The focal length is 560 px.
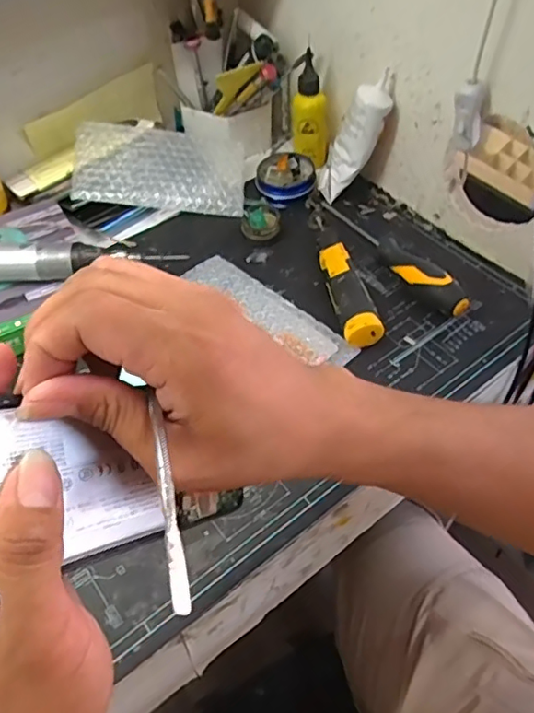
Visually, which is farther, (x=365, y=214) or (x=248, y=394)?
(x=365, y=214)

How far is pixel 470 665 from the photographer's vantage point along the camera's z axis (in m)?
0.497

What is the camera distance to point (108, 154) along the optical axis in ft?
1.819

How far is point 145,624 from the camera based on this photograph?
0.346 m

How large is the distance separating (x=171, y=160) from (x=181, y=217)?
2.26 inches

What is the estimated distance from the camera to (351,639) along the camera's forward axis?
60.5cm

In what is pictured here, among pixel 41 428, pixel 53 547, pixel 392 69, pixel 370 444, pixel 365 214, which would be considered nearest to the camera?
pixel 53 547

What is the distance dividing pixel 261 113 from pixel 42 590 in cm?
55.7

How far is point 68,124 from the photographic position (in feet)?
1.938

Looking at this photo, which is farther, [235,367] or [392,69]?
[392,69]

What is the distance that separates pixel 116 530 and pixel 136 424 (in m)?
0.053

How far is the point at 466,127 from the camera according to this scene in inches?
18.13

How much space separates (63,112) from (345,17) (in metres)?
0.296

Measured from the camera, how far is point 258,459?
0.762 ft

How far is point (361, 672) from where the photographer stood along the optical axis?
572 mm

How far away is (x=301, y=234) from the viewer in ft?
1.842

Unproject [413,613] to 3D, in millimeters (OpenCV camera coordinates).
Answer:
(145, 253, 556)

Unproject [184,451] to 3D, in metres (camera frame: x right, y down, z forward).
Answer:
(-0.033, 0.038, 0.224)

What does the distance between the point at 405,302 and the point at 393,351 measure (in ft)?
0.184

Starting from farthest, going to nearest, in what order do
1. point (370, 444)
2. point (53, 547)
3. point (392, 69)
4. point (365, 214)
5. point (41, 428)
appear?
point (365, 214) > point (392, 69) > point (370, 444) > point (41, 428) > point (53, 547)

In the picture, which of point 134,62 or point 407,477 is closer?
point 407,477

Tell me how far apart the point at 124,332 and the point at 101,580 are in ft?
0.732

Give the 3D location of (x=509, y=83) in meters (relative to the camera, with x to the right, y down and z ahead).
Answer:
(0.184, -0.207, 0.427)
